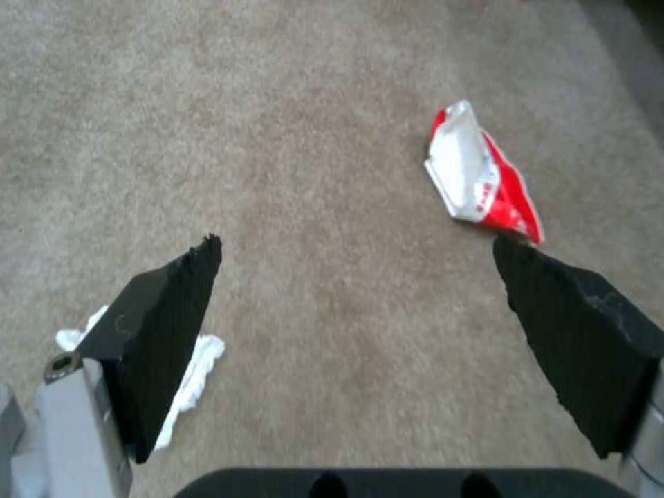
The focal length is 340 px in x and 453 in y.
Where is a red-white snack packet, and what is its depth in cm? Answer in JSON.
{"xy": [481, 176], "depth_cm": 36.1}
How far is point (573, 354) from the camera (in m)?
0.087
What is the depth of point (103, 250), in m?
0.314
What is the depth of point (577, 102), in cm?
54.3
